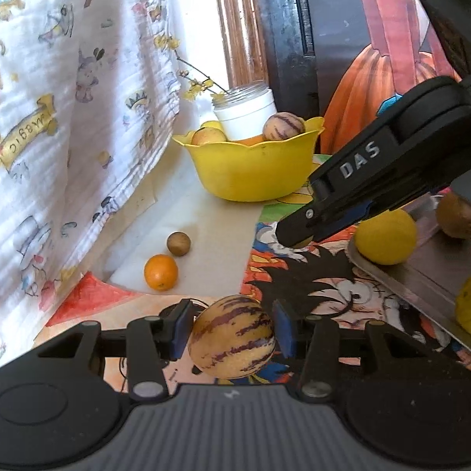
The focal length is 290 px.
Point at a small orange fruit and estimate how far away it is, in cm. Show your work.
Position in the image: (160, 270)
Edge pixels: (160, 254), (160, 291)
Size in the image = 291 - 254 = 37 px
Real size: about 3.4 cm
Depth = focal length * real size / size in the image = 290 * 3.4 / 37 = 26.6 cm
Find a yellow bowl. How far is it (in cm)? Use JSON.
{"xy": [265, 171], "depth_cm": 34.7}
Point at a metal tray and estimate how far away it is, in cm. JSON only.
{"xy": [433, 275], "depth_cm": 22.5}
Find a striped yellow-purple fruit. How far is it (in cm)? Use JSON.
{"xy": [231, 342], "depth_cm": 13.0}
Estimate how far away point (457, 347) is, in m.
0.157
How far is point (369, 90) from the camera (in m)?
0.616
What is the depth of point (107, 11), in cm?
22.1
